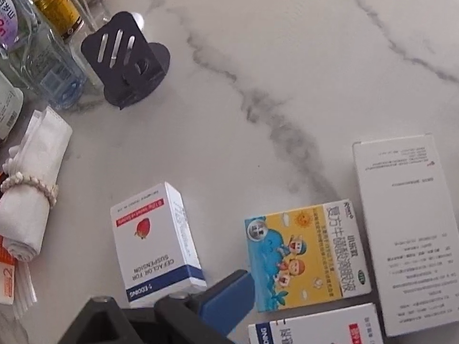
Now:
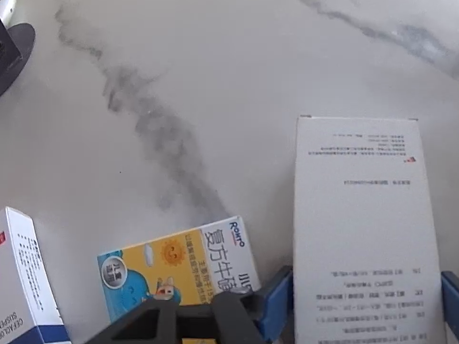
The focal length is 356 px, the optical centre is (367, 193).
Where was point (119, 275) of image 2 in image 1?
[262, 232]
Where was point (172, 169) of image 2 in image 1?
[299, 166]
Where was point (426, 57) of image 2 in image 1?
out of view
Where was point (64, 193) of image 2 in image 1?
[210, 177]
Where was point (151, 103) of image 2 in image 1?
[282, 119]
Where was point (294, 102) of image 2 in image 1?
[387, 126]
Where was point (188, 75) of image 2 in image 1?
[309, 101]
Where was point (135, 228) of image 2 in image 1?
[270, 204]
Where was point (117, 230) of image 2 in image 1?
[255, 205]
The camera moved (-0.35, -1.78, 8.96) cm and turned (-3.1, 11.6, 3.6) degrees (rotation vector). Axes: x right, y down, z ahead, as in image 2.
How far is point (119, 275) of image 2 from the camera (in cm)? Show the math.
Match in image 1: (262, 232)
Lens distortion: too large to triangulate
Depth ≈ 13.4 cm
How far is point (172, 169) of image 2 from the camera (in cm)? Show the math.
Match in image 1: (299, 166)
Lens distortion: too large to triangulate
Depth ≈ 17.9 cm
